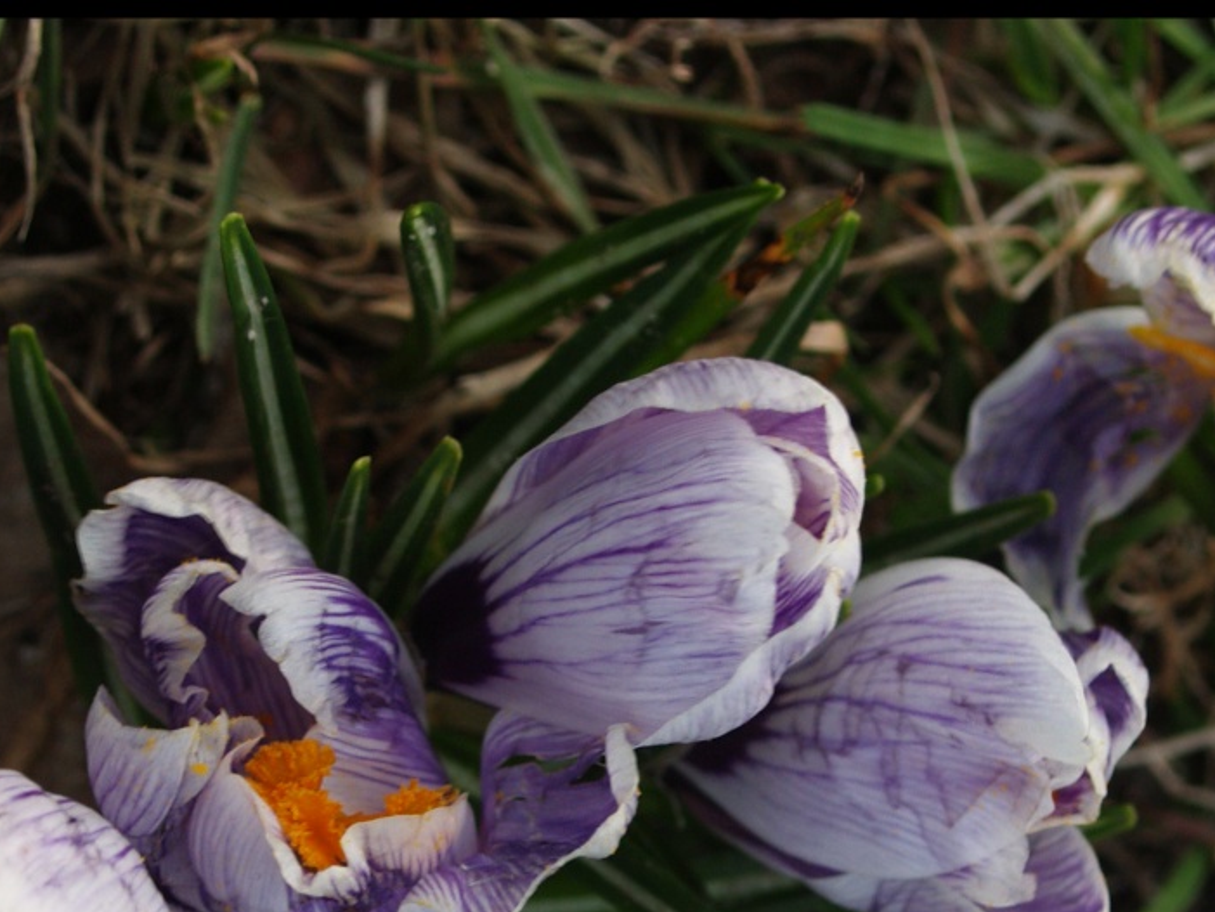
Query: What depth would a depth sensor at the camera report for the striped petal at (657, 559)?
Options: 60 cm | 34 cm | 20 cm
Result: 20 cm
